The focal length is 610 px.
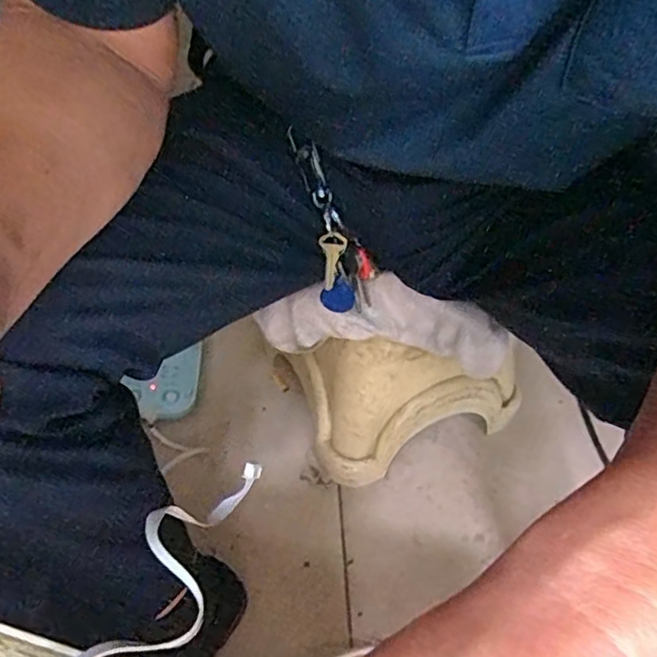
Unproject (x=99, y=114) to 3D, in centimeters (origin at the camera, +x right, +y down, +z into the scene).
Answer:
(-11.4, -10.6, 30.3)

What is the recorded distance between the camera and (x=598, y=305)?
41.0 cm

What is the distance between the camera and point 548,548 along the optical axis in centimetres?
14.0

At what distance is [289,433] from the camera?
0.84m

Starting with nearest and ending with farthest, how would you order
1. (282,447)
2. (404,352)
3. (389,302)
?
(389,302)
(404,352)
(282,447)

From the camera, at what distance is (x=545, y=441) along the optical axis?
0.84 meters

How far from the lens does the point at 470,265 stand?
1.600 ft

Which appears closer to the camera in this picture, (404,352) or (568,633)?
(568,633)

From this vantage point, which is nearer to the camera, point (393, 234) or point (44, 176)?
point (44, 176)

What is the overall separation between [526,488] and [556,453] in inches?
2.96

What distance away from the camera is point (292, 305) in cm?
59.4

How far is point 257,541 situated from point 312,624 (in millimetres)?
115

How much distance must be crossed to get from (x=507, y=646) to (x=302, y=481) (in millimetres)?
679

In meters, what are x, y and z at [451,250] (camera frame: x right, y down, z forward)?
(0.099, -0.063, 0.494)

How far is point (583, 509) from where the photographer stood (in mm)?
146

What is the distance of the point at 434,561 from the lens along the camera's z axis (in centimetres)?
72.7

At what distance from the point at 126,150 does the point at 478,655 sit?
284 millimetres

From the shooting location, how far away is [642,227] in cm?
38.5

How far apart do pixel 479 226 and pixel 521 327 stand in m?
0.09

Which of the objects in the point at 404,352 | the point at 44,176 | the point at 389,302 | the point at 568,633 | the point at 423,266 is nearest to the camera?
the point at 568,633

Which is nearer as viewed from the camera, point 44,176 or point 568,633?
point 568,633

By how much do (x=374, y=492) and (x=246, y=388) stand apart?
0.23m

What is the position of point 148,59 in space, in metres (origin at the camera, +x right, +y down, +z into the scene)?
(-0.100, -0.149, 0.339)
